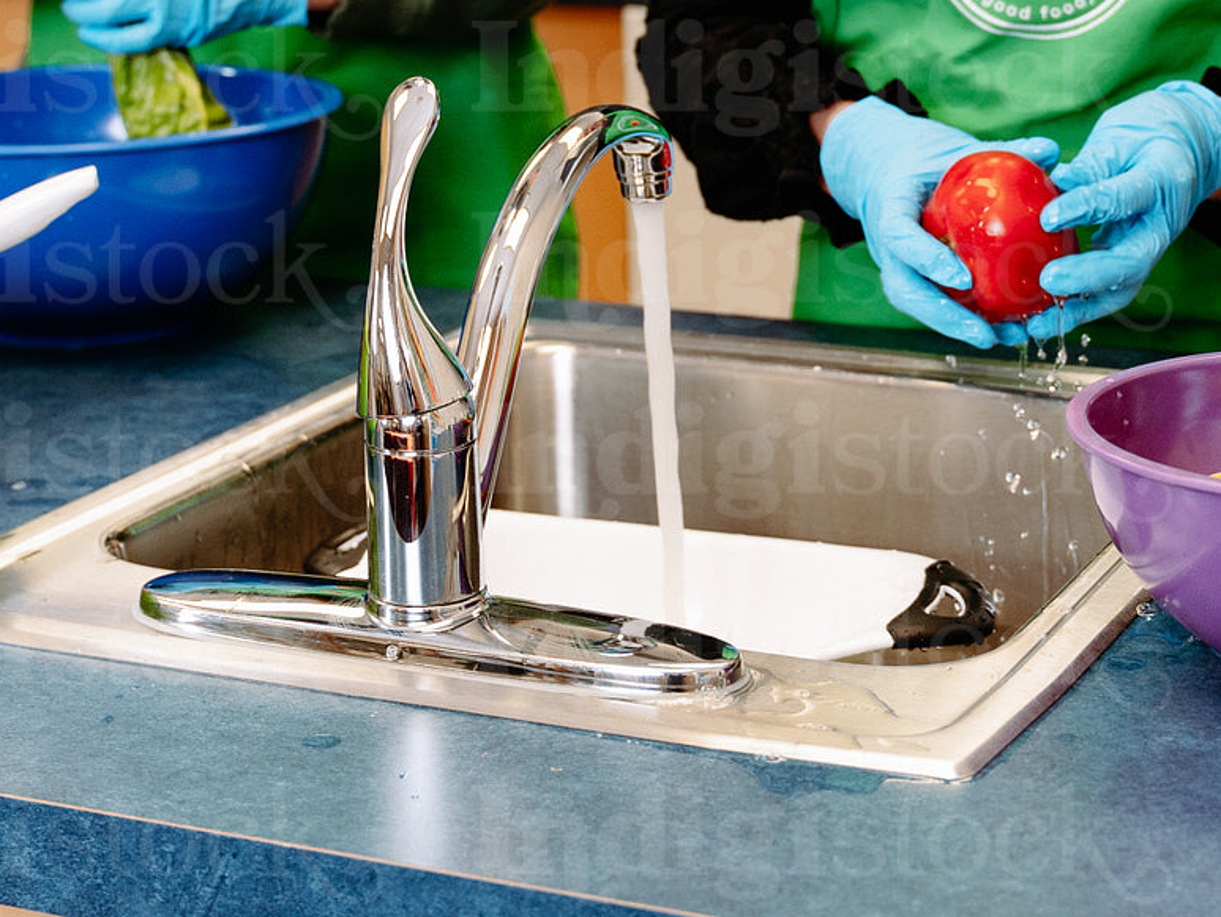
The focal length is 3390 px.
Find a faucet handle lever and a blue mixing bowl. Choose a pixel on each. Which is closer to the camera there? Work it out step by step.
Faucet handle lever: at (390, 299), depth ≈ 140.8 cm
Blue mixing bowl: at (117, 231), depth ≈ 183.4 cm
Comparison: 140.8 < 183.4
Answer: faucet handle lever
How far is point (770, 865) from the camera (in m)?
1.253
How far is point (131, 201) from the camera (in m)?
1.828
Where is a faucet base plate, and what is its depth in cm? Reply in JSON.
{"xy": [448, 641], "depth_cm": 142.9}
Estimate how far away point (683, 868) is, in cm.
125.2
